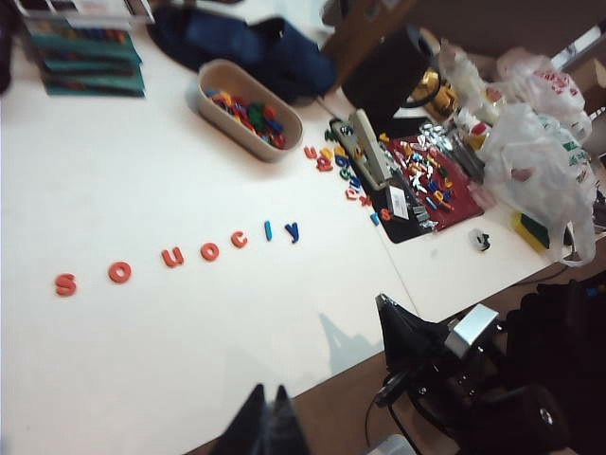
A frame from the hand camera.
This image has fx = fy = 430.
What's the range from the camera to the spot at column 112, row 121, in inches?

23.5

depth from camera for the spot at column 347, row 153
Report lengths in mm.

852

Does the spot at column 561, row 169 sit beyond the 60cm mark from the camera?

Yes

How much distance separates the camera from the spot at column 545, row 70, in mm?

1377

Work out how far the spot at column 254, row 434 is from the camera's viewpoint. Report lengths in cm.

8.1

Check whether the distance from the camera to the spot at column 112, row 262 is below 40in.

Yes

